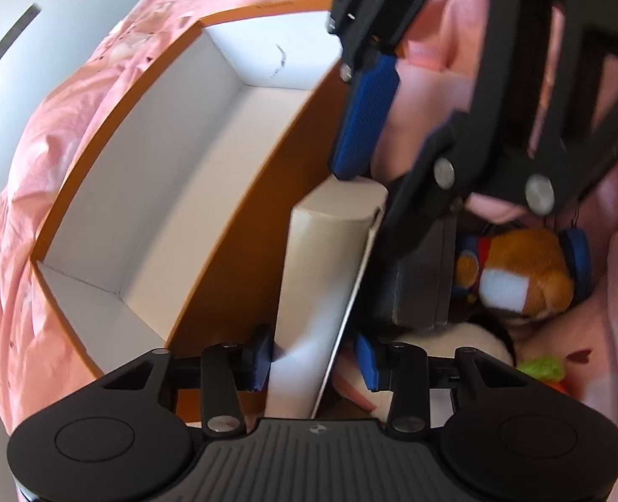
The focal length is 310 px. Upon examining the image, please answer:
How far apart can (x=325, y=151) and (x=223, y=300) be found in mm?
93

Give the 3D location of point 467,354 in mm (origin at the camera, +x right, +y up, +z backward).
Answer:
(51, -33, -88)

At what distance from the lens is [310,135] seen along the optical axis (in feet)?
0.495

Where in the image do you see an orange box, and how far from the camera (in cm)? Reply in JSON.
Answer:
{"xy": [249, 212], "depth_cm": 13.3}

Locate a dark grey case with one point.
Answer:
[417,288]

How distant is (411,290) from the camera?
0.133m

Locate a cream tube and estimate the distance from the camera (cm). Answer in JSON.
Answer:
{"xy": [316, 250], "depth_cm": 10.8}

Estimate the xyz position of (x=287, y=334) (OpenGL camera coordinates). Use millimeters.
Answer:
(-9, -34, -124)

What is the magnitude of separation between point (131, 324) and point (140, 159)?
0.538ft

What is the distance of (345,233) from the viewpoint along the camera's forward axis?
0.344 feet

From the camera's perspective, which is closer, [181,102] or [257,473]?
[257,473]

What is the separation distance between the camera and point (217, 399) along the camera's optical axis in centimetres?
7.1

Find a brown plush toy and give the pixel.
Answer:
(527, 271)

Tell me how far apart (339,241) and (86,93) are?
0.705 meters

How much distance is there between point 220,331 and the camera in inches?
5.46

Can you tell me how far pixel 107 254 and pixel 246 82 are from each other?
25.5 cm

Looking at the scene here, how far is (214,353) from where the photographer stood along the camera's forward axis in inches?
3.80

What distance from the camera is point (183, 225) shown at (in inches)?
11.75

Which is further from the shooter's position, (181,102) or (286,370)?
(181,102)

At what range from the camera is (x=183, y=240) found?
0.955 feet

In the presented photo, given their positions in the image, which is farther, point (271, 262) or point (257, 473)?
point (271, 262)
